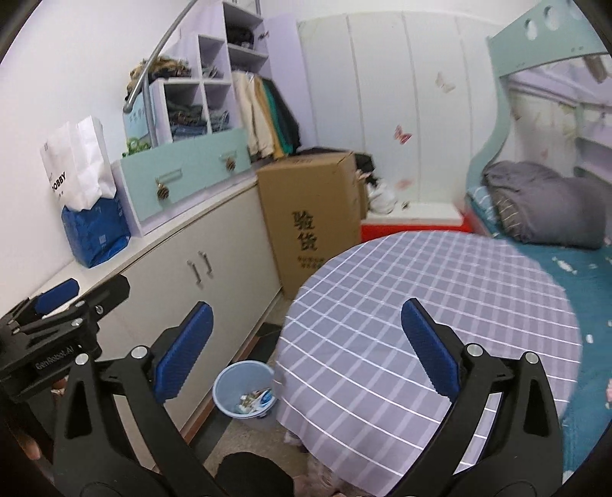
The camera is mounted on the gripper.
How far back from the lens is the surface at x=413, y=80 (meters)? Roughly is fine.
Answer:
1.2
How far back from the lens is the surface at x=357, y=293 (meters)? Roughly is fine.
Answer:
0.4
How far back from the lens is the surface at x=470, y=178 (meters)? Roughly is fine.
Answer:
1.4
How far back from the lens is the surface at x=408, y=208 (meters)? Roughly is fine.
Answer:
1.5
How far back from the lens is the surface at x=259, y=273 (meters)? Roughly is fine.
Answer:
1.2
